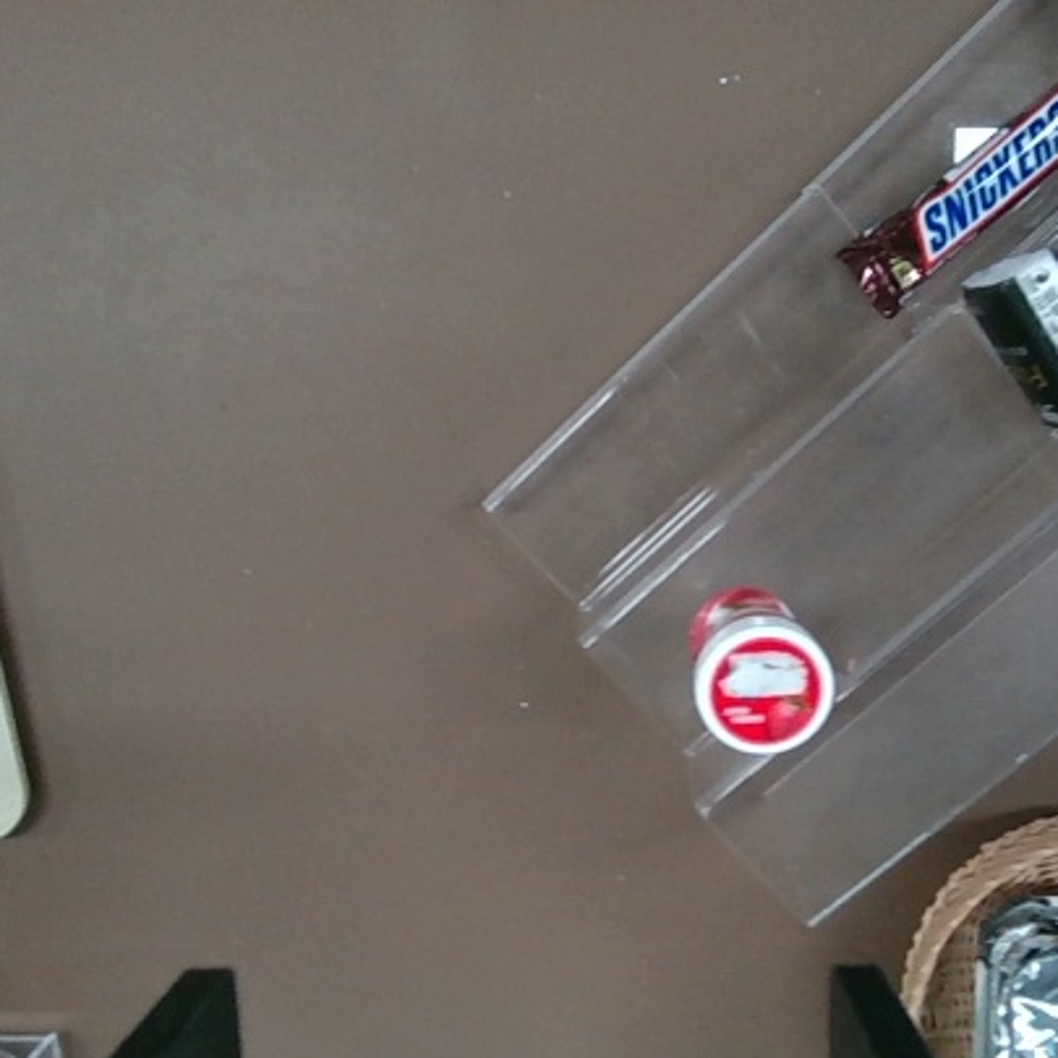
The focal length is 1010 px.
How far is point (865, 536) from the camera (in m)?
0.556
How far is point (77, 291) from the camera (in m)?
0.537
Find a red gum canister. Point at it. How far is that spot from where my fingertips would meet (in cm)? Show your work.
Where the fingertips would meet: pixel (539, 974), depth ≈ 15.5 cm
Red gum canister: pixel (761, 667), depth ≈ 39.9 cm
Forward = object depth - fingertip depth = 39.9 - 15.5 = 24.4 cm
Right of the fingertips ≈ 7.2 cm
Down from the fingertips ≈ -3.8 cm
Distance = √(forward² + right² + down²) = √(24.4² + 7.2² + (-3.8)²) = 25.7 cm
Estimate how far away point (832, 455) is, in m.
0.547
